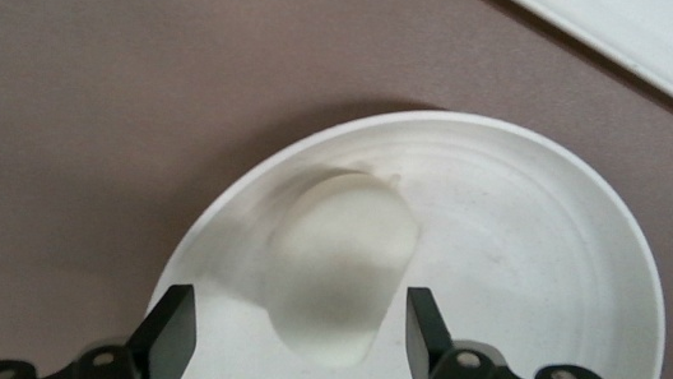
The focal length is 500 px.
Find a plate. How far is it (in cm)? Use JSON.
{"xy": [534, 262], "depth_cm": 19.3}
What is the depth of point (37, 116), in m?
0.17
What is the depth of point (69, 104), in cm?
17.2
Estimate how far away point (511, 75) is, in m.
0.19
